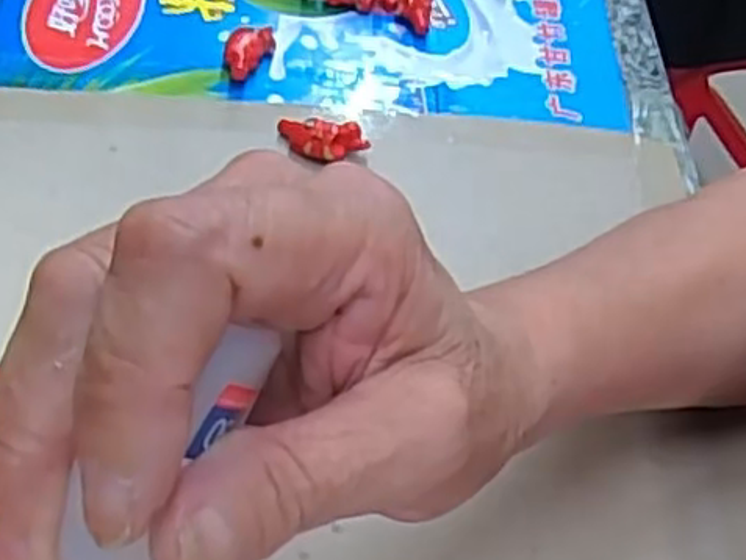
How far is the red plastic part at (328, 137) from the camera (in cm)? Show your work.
Edge pixels: (282, 140), (368, 140)
Actual size ≈ 3.6 cm
Apparent size = 368 − 282 = 86 px
Focal length ≈ 1010 px
Depth = focal length × actual size / apparent size = 1010 × 3.6 / 86 = 42.3 cm
